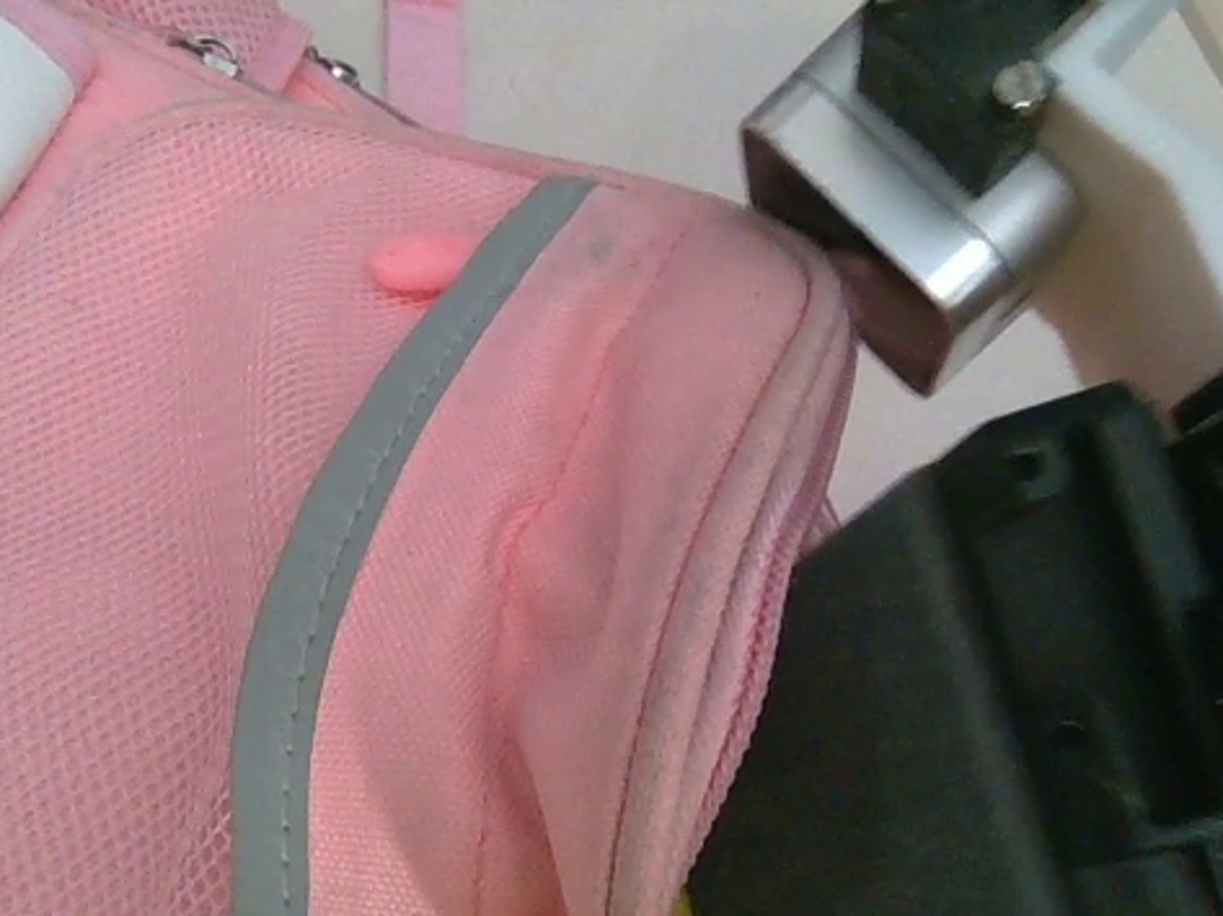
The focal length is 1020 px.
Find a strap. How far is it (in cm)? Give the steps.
Pixel: (440, 97)
Endpoints: (386, 62), (464, 62)
Apparent span = 464 − 386 = 78 px
Physical span ≈ 2.7 cm
Distance = focal length × physical span ÷ apparent span = 1020 × 2.7 ÷ 78 = 35.3 cm
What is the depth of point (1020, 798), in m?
0.09
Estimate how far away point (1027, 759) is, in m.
0.09
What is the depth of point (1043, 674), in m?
0.09
